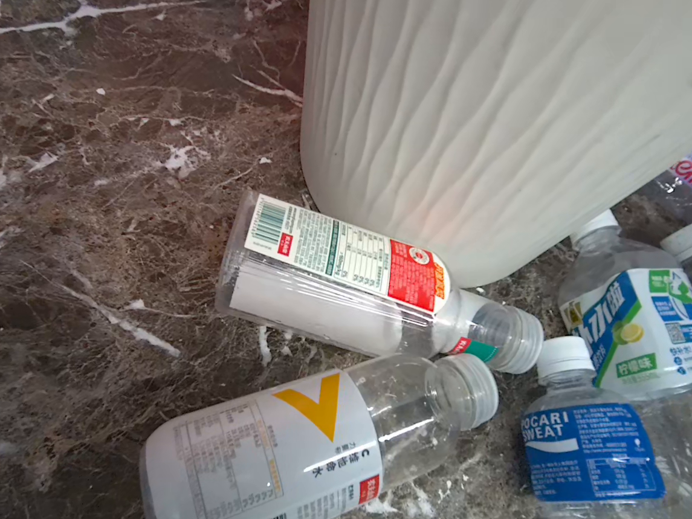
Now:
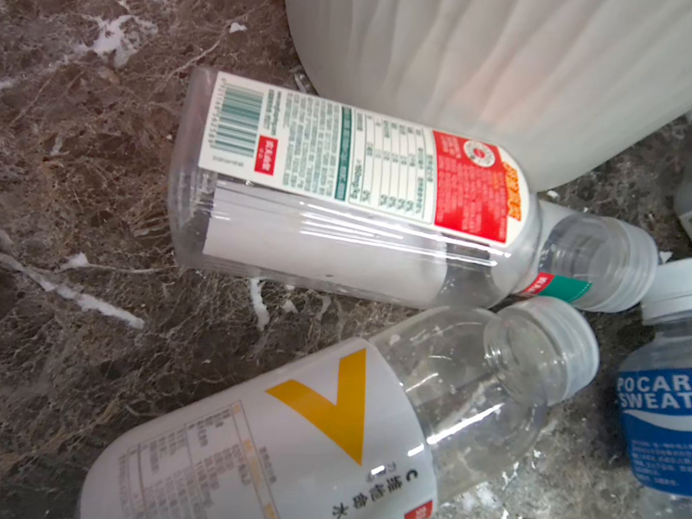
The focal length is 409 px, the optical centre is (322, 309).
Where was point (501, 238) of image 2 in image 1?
[430, 308]
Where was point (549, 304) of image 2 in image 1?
[466, 358]
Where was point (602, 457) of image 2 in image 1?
[515, 485]
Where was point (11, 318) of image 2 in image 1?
[84, 340]
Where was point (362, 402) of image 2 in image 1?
[335, 401]
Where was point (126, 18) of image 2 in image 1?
[189, 147]
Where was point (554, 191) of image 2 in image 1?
[481, 288]
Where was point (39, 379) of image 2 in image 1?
[98, 386]
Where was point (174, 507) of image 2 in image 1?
[210, 452]
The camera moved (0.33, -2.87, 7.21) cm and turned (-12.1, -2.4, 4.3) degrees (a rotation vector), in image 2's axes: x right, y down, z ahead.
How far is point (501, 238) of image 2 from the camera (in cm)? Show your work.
In image 1: (430, 308)
Lens distortion: small
Without the rotation = (430, 308) rotated by (12.1, 2.4, -4.3) degrees = (448, 211)
Shift in x = 448 - 501 = -53 px
Pixels from centre = 448 - 322 = 126 px
Depth = (focal length × move right - pixels from centre × move ahead) / shift = (409 × 0.33 - 126 × 7.21) / (-53) = (134.97 - 908.46) / (-53) = -773.49 / (-53) = 14.6 cm
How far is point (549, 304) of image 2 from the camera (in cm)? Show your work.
In image 1: (466, 358)
Lens distortion: small
Without the rotation = (466, 358) rotated by (12.1, 2.4, -4.3) degrees = (486, 260)
Shift in x = 486 - 549 = -63 px
Pixels from centre = 486 - 322 = 164 px
Depth = (focal length × move right - pixels from centre × move ahead) / shift = (409 × 0.33 - 164 × 7.21) / (-63) = (134.97 - 1182.44) / (-63) = -1047.47 / (-63) = 16.6 cm
